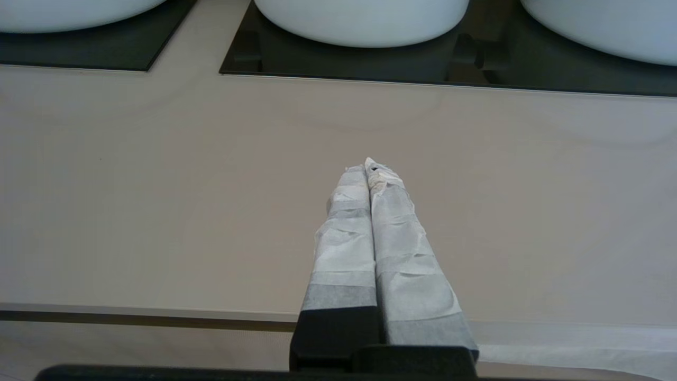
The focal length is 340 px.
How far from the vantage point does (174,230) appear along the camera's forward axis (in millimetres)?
271

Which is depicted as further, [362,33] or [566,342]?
[362,33]

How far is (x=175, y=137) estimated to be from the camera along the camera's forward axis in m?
0.332

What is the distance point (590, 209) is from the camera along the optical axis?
292mm

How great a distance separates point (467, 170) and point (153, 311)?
28.0 centimetres

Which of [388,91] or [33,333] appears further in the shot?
[388,91]

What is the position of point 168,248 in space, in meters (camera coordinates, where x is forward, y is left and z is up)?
(0.261, 0.133, -0.044)

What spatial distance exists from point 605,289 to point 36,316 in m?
0.406

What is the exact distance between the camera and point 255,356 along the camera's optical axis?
22.7 cm

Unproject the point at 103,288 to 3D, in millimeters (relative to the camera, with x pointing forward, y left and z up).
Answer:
(241, 170, -69)

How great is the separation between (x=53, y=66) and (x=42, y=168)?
16.5cm

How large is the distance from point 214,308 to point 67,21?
0.424 meters

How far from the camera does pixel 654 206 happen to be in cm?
29.5

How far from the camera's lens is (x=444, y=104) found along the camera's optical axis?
1.219 ft

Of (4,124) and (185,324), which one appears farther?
(4,124)

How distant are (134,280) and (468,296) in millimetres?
243

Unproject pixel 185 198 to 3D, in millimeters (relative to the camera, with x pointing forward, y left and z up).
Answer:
(290, 133, -5)

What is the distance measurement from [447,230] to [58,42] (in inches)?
20.07

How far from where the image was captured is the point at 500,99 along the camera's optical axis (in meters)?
0.379

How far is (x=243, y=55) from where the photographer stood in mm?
414

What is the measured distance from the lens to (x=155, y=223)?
0.901 ft
